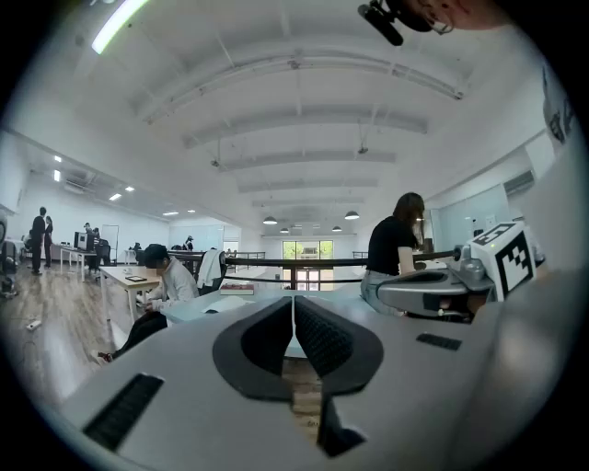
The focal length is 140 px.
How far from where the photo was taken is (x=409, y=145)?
8.953 ft

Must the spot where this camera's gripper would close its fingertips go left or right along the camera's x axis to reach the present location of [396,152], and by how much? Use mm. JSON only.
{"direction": "right", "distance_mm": 2960}

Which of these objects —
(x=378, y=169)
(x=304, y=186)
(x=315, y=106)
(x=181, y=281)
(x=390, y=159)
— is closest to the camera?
(x=181, y=281)

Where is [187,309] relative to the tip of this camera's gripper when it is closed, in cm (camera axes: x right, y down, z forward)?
(-63.8, 40.6, 53.3)

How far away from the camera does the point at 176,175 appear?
8.659ft

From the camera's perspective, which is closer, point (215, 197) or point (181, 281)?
point (181, 281)

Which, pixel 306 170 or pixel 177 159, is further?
pixel 306 170

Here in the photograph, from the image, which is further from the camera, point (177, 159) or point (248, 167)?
point (248, 167)

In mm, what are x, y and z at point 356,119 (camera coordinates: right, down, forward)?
(1263, -2270, 2157)

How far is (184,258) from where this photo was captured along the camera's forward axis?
1659 millimetres

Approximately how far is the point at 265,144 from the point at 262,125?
2.929 ft

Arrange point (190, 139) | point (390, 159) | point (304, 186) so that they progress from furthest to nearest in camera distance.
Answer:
1. point (304, 186)
2. point (390, 159)
3. point (190, 139)

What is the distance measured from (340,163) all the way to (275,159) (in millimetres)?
2014

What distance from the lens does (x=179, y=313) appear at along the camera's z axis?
0.575 metres

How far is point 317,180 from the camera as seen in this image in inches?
197.41

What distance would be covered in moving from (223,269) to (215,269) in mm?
81

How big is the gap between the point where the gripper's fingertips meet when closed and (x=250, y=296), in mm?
1064

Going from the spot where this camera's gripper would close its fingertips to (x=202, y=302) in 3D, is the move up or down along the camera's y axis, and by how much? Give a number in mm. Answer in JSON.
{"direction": "down", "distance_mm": 421}

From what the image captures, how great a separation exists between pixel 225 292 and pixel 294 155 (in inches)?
154.04

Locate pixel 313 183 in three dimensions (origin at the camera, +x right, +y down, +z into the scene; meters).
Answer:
(0.767, -1.882, 5.084)

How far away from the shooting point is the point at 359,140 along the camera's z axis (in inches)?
117.09

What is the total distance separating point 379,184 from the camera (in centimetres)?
482.4

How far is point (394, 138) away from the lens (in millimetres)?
2613

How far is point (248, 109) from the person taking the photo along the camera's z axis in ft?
6.814

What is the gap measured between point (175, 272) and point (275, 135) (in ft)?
11.154

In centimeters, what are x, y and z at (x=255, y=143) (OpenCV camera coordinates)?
(-97.7, -229.8, 315.7)

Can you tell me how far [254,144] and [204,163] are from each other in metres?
1.613
